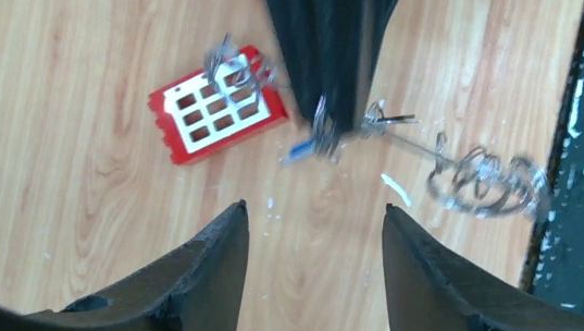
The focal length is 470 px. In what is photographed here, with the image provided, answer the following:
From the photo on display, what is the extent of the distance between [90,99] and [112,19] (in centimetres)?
7.6

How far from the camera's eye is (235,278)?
125 millimetres

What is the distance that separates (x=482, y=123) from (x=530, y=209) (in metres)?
0.078

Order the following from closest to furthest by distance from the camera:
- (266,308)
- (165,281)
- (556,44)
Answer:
(165,281) < (556,44) < (266,308)

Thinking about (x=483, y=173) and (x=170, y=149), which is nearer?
(x=483, y=173)

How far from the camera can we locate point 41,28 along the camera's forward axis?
0.447 metres

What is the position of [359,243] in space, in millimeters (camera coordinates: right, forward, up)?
(57, 391, -65)

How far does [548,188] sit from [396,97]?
141mm

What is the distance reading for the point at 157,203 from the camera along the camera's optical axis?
42.7 centimetres

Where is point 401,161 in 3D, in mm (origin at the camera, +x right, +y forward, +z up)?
(91, 382, 3)

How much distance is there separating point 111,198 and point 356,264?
0.746 ft

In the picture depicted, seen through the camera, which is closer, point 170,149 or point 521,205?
point 521,205

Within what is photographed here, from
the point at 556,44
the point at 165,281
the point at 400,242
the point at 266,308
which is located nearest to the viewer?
the point at 165,281

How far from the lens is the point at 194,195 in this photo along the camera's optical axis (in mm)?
420

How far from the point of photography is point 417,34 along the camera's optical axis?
377 mm

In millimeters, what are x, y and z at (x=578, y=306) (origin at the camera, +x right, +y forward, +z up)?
(225, 356, -111)

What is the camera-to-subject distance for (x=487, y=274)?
92mm

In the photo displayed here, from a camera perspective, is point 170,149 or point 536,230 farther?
point 170,149

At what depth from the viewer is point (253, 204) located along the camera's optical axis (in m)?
0.408

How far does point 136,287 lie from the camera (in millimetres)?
85

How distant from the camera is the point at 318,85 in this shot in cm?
10.4

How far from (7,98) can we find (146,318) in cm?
47.0

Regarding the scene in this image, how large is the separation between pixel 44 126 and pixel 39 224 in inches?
3.60
